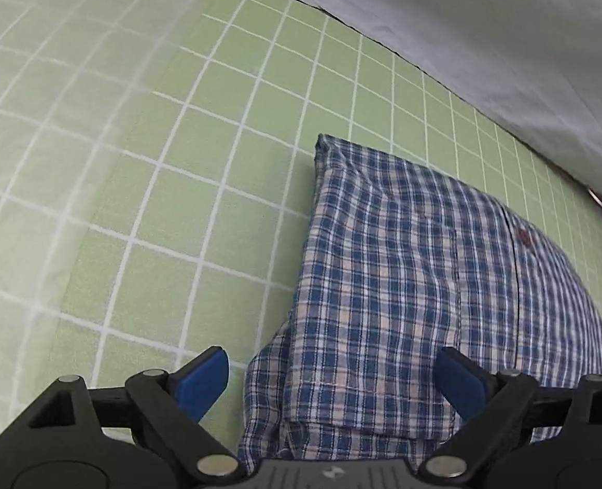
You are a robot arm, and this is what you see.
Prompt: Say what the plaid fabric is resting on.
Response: A green surface with white grid lines

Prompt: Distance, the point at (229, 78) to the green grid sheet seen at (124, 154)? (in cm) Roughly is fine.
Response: Roughly 8 centimetres

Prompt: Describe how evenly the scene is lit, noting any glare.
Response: Soft light, with hazy glare at left

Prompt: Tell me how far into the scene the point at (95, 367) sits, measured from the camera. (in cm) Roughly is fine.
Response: Roughly 13 centimetres

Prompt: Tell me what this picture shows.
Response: A black gripper with blue pads is positioned over a folded blue plaid cloth on a green surface with a white grid pattern.

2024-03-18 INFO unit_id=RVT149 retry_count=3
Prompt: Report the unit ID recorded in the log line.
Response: The unit ID is RVT149.

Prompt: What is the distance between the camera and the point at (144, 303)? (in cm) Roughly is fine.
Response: Roughly 14 centimetres

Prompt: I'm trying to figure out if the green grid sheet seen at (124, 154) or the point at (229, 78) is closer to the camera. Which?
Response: The green grid sheet seen at (124, 154)

